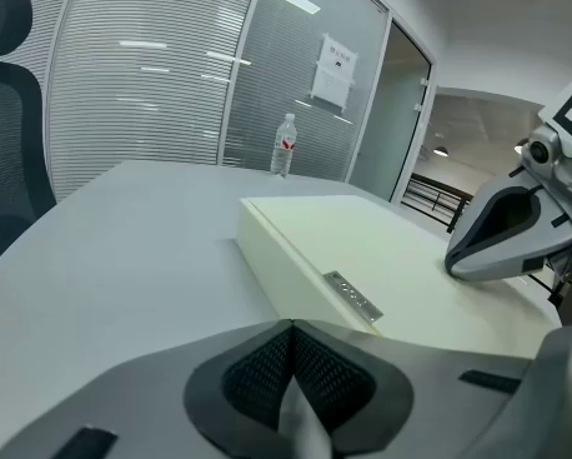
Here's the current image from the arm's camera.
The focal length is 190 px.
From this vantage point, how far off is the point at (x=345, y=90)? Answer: 114.6 cm
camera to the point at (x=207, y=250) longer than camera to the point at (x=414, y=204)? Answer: no
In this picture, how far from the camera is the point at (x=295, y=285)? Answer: 13.1 cm
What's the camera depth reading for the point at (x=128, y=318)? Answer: 9.7 cm
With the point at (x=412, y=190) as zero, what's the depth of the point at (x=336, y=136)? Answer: -80.8 cm
